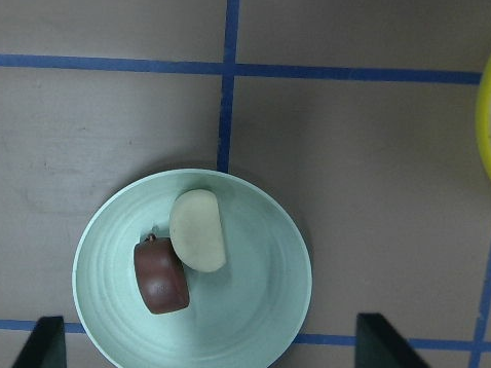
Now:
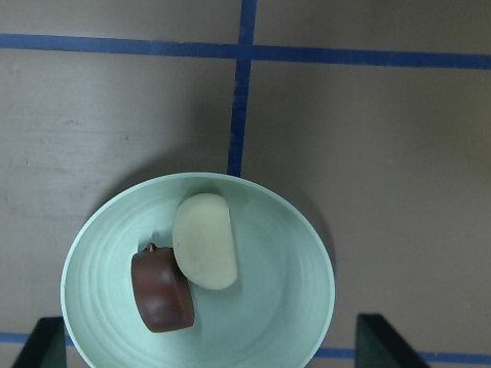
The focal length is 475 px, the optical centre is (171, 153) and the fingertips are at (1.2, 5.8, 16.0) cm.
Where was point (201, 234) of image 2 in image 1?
[193, 222]
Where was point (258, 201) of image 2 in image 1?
[243, 196]
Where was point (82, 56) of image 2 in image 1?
[94, 73]
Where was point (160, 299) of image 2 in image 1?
[159, 283]
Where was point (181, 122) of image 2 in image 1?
[176, 129]
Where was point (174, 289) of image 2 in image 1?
[171, 275]
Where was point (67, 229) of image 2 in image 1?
[78, 223]
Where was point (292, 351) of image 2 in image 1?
[276, 334]
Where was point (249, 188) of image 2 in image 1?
[235, 184]
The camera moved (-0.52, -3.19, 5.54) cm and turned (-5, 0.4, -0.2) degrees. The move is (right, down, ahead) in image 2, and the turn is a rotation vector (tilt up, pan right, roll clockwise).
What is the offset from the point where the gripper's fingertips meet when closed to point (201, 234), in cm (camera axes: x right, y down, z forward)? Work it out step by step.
Same point in image 1: (193, 222)
Lens distortion: small
With the camera's turn undone = (193, 222) rotated by (5, -0.4, 0.2) degrees = (189, 180)
Shift in y = 180 - 234 = -54 px
Pixels from centre = 180 - 153 = 27 px
Depth = (focal length * move down - pixels from centre * move ahead) / shift = (475 * (-3.19) - 27 * 5.54) / (-54) = (-1515.25 - 149.58) / (-54) = -1664.83 / (-54) = 30.8 cm
Right of the camera = (x - centre x) * depth / focal length = (201 - 171) * 30.8 / 475 = 1.9 cm
Down from the camera = (y - centre y) * depth / focal length = (234 - 153) * 30.8 / 475 = 5.3 cm
From the fingertips = (right, down, depth) - fingertips = (1.9, 5.3, 30.8) - (1.2, 5.8, 16.0) = (0.7, -0.5, 14.8) cm
Between the fingers? no
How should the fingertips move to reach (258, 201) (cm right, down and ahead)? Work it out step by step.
Same point in image 1: (243, 196)
Lens distortion: small
With the camera's turn undone = (243, 196) rotated by (5, -0.4, 0.2) degrees = (239, 155)
Shift in y = 155 - 201 = -46 px
Pixels from centre = 155 - 153 = 2 px
Depth = (focal length * move down - pixels from centre * move ahead) / shift = (475 * (-3.19) - 2 * 5.54) / (-46) = (-1515.25 - 11.08) / (-46) = -1526.33 / (-46) = 33.2 cm
Right of the camera = (x - centre x) * depth / focal length = (258 - 171) * 33.2 / 475 = 6.1 cm
Down from the camera = (y - centre y) * depth / focal length = (201 - 153) * 33.2 / 475 = 3.4 cm
From the fingertips = (right, down, depth) - fingertips = (6.1, 3.4, 33.2) - (1.2, 5.8, 16.0) = (4.9, -2.4, 17.2) cm
Between the fingers? no
